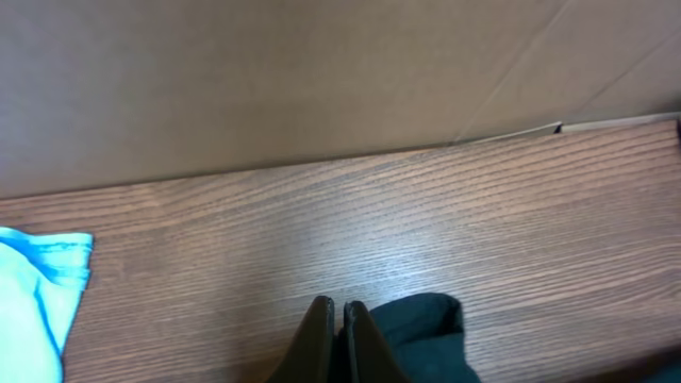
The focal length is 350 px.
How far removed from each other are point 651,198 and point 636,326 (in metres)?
0.132

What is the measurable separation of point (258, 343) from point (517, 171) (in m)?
0.290

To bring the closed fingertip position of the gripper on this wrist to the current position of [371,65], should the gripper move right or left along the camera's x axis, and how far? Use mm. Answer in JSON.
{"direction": "right", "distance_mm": 21}

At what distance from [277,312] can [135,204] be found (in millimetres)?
160

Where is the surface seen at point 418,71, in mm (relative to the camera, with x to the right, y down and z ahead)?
(54, -84, 241)

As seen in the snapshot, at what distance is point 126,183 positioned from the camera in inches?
12.39

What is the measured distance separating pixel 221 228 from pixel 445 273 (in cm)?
20.2

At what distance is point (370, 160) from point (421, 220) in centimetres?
7.6

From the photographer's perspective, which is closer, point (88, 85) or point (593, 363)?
point (88, 85)

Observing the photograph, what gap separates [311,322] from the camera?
0.077 m

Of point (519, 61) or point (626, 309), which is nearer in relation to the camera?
point (519, 61)

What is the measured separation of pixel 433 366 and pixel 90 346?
0.876 feet

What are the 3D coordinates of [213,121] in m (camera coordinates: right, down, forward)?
(-0.093, -0.051, 0.250)

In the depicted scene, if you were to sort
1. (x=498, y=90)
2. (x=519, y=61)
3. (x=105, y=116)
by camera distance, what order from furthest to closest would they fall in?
1. (x=498, y=90)
2. (x=519, y=61)
3. (x=105, y=116)

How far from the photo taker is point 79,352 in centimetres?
26.5

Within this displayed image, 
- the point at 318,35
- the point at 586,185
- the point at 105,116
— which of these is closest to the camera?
the point at 318,35

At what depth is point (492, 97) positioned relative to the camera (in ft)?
0.952

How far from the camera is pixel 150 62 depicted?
0.189m

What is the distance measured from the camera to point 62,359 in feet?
0.859

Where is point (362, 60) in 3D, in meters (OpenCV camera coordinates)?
(0.013, -0.084, 0.219)

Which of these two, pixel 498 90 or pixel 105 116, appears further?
pixel 498 90

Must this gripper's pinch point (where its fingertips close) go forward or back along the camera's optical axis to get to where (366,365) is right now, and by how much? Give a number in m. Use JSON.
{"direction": "back", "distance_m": 0.036}

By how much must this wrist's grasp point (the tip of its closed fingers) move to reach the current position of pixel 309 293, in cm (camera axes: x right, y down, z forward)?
(-2.7, 5.1, 19.6)

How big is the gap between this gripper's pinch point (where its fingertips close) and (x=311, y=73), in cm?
16.8

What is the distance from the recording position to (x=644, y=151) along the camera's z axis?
14.34 inches

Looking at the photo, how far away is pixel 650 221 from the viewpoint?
1.100 ft

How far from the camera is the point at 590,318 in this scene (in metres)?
0.299
